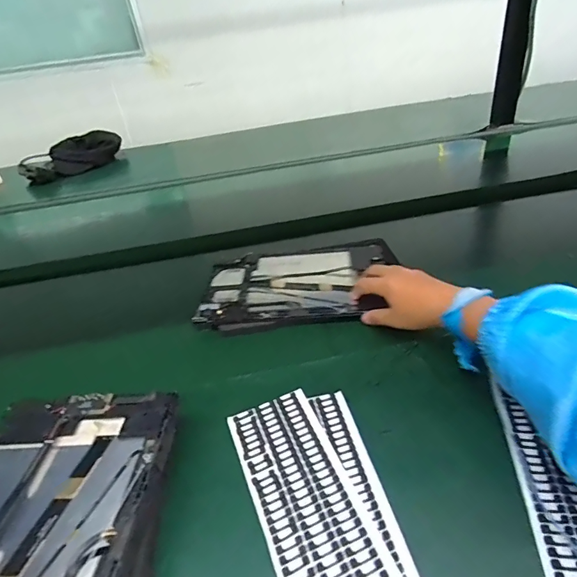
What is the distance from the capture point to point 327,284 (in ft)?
1.71

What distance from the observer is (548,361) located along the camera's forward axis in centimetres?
28.3

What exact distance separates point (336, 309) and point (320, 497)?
0.725 ft

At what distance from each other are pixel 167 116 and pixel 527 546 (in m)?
2.22

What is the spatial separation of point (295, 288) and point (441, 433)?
25.1cm

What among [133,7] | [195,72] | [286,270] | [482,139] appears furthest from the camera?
[195,72]

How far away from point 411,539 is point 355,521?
39mm

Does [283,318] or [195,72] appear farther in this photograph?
[195,72]

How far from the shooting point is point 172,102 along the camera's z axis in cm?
201.5

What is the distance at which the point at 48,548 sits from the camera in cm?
26.1

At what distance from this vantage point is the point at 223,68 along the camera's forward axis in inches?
75.05

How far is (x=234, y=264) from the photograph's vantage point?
581mm

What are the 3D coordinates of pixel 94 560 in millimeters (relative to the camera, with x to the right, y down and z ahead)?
(-116, 164, 250)

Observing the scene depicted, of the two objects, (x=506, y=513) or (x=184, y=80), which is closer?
(x=506, y=513)

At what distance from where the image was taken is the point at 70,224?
67.05 inches

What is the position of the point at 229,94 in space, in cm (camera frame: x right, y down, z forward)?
(-28.6, -95.5, 201.0)

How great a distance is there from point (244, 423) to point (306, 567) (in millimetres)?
127

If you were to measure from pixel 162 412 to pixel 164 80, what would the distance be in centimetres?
200.5

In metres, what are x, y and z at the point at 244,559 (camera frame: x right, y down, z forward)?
(-0.029, 0.183, 0.276)

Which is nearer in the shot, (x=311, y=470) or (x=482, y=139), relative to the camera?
(x=311, y=470)

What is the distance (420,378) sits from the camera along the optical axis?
1.244 feet

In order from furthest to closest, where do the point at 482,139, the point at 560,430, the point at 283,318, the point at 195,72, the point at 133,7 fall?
the point at 195,72
the point at 133,7
the point at 482,139
the point at 283,318
the point at 560,430

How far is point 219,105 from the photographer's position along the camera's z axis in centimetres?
203.9
